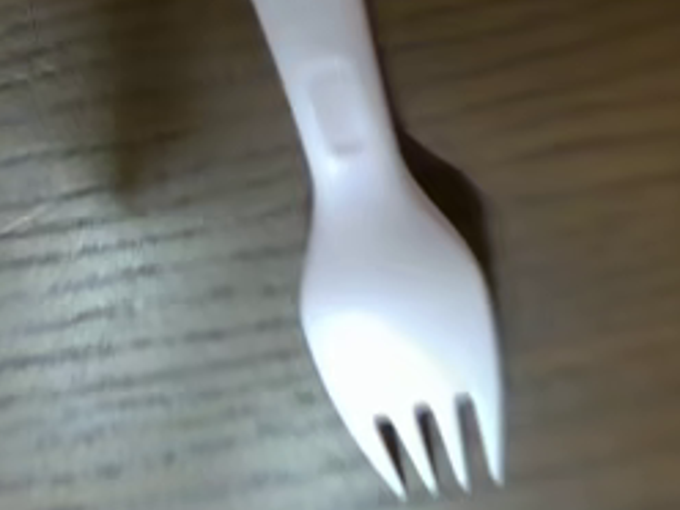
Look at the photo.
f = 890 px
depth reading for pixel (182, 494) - 15.1 centimeters
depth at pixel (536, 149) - 12.4 centimeters
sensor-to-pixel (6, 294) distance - 13.5 centimeters
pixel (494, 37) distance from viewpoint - 11.7 centimeters
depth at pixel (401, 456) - 14.6 centimeters
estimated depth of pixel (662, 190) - 12.6 centimeters
